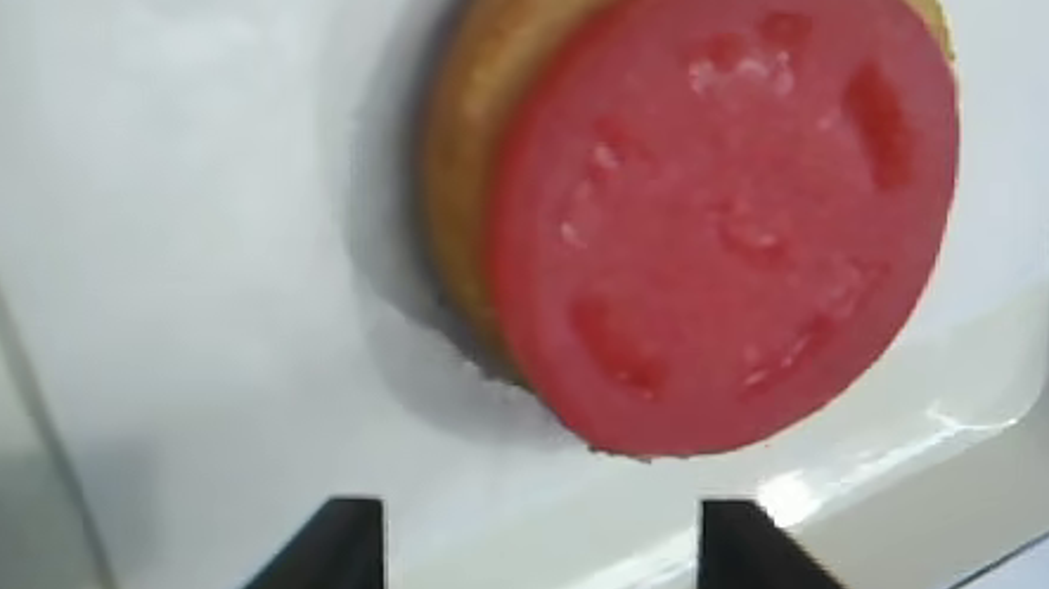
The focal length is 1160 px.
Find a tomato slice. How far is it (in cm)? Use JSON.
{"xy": [730, 157], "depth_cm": 17.0}
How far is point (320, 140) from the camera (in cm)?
16.5
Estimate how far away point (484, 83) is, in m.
0.156
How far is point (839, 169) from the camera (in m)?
0.181
